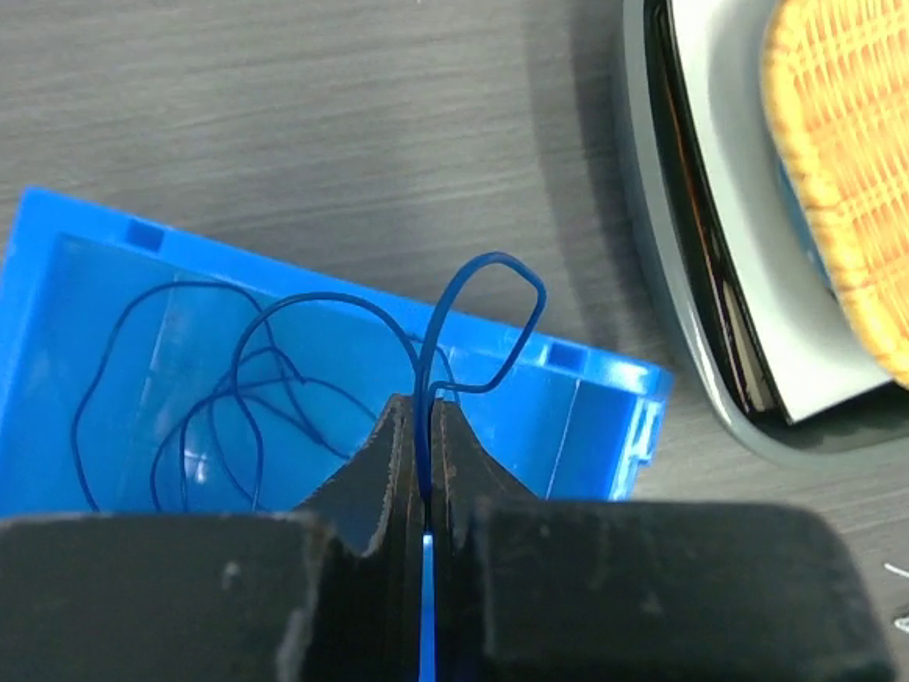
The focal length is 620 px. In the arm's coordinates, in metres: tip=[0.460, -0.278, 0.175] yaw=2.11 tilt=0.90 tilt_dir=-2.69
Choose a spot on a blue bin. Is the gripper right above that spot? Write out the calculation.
Blue bin: pixel (573, 417)
Spot straight below the gripper: (393, 378)
Offset right in the image: about 0.090 m
Offset up in the image: about -0.020 m
Image right, in the arm's axes = (cos(yaw), sin(yaw)) = (cos(2.11), sin(2.11)) = (-0.513, 0.858)
Image up, in the arm's axes = (-sin(yaw), cos(yaw)) = (-0.858, -0.513)
Move = offset right * image right + offset up * image up = 0.090 * (-0.513, 0.858) + (-0.020) * (-0.858, -0.513) = (-0.029, 0.087) m
Target = tip + move = (0.460, -0.278) + (-0.029, 0.087) = (0.431, -0.191) m
Length of the move = sqrt((-0.029)^2 + 0.087^2) = 0.092 m
Lined up (within 0.02 m)? 0.092 >= 0.02, so no
